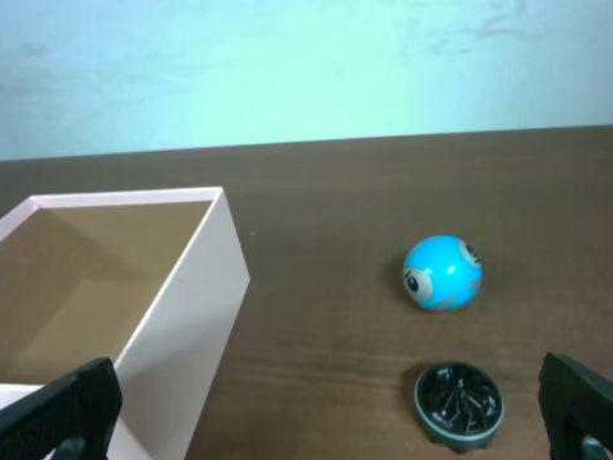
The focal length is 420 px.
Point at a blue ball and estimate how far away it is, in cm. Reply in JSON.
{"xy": [442, 262], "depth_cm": 30.9}
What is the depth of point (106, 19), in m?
0.579
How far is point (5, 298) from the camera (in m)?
0.342
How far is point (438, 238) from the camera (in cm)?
32.4
